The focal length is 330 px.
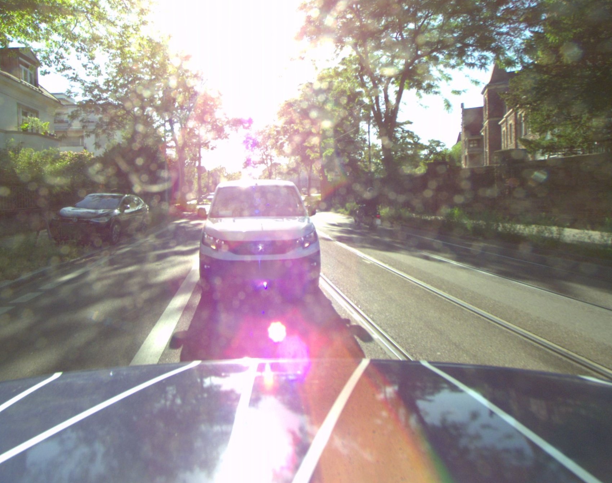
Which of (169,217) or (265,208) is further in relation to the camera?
(169,217)

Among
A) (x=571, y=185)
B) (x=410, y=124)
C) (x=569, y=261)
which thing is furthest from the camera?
(x=410, y=124)

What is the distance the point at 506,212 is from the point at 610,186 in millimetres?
3600

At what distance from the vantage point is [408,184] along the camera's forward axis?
70.0 ft

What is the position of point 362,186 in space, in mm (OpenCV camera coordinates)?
(4499, -4813, 28880)

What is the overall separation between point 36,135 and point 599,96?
87.7 ft

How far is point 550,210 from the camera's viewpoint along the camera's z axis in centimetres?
1244

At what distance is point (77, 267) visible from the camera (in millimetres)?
7326

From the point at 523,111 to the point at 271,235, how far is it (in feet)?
56.6

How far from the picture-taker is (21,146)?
15.9 m

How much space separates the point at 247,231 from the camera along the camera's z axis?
4.77 m

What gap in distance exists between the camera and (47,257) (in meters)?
6.88

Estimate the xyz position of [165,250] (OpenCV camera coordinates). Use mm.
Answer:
(-4225, 279, 9358)

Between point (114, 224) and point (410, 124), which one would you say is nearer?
point (114, 224)

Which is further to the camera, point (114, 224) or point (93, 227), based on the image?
point (114, 224)

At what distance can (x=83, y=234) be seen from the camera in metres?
8.69

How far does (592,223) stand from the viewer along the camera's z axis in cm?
1115

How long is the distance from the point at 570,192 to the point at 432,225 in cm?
399

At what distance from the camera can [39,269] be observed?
6.38m

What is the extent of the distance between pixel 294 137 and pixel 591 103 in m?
32.2

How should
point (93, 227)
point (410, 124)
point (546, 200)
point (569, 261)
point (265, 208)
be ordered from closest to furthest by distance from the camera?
point (265, 208) → point (569, 261) → point (93, 227) → point (546, 200) → point (410, 124)

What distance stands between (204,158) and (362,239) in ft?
112

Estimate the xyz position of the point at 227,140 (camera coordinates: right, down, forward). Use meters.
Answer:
(-9.41, -11.90, 36.54)
